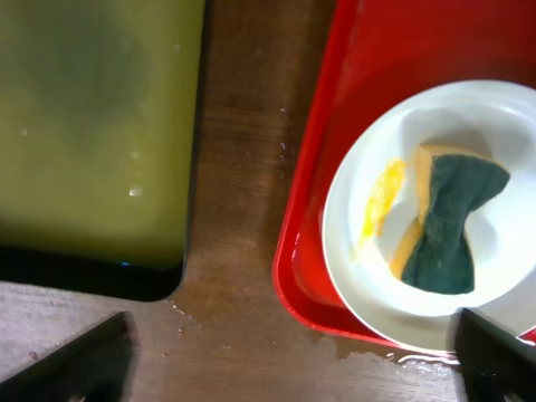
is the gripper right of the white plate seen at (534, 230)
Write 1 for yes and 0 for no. 0
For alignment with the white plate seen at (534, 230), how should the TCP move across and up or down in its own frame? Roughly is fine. The gripper should go 17 centimeters right and 6 centimeters down.
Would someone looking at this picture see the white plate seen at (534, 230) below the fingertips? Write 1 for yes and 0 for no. 0.
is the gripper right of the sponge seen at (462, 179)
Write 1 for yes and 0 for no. 0
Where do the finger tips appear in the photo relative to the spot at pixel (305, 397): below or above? In the photo, the finger tips are above the spot at pixel (305, 397).
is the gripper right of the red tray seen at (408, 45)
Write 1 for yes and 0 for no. 0
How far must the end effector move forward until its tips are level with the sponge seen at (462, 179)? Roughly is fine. Around 13 centimeters forward.
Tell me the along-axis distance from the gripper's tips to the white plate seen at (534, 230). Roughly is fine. 15 centimeters or so.
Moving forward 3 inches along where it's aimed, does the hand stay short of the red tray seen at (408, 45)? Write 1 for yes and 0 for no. 1
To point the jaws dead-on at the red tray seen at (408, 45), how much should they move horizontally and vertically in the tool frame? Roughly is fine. The sideways and vertical offset from the gripper's axis to the red tray seen at (408, 45) is 7 centimeters right and 6 centimeters up.
